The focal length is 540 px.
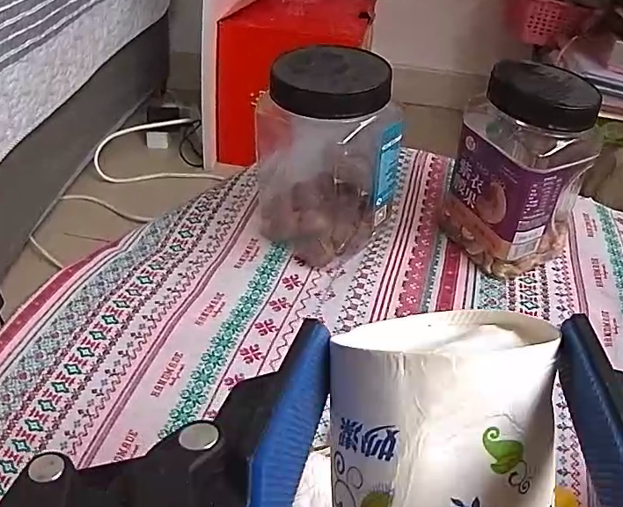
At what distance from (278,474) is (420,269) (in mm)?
386

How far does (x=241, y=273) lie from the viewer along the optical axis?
0.457m

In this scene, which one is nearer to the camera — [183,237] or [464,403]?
[464,403]

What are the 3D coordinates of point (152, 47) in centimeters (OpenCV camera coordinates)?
(-37.5, -43.9, 111.8)

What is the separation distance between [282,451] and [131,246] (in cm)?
43.9

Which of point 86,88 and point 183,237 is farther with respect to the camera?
point 86,88

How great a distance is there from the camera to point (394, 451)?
0.098 meters

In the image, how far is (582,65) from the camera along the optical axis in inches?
33.08

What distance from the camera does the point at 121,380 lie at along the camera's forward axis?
0.361 m

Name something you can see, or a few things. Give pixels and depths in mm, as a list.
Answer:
- white paper cup (449, 505): 94 mm
- patterned tablecloth (123, 347): 384 mm

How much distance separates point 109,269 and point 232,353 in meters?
0.148

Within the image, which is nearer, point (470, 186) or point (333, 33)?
point (470, 186)

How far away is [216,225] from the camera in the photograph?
507 mm

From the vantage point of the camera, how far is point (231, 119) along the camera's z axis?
3.247 feet

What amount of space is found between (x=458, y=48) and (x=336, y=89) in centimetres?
97.8

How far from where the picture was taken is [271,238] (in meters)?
0.482

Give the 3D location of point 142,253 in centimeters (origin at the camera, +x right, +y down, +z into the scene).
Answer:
(-15.5, 0.2, 48.0)

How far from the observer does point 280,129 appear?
15.55 inches
